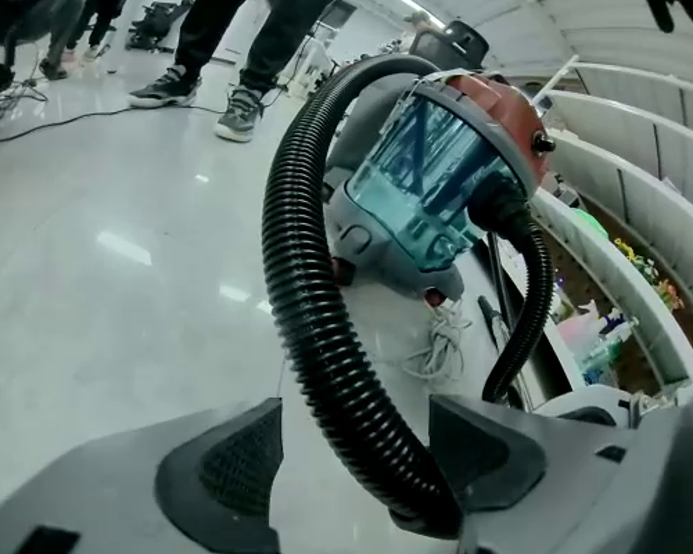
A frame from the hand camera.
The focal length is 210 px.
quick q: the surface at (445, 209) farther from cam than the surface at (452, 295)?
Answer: no
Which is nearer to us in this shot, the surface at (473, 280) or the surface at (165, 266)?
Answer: The surface at (165, 266) is the nearer one.
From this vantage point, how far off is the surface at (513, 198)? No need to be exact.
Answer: About 24 cm.
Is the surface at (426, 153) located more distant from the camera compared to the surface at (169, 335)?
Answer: yes
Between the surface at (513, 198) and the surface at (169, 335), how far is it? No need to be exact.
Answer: 46 cm or so.
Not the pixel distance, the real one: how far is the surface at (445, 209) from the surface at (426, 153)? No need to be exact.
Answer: Around 9 cm.
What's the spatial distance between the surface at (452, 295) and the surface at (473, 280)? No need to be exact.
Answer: About 63 cm.
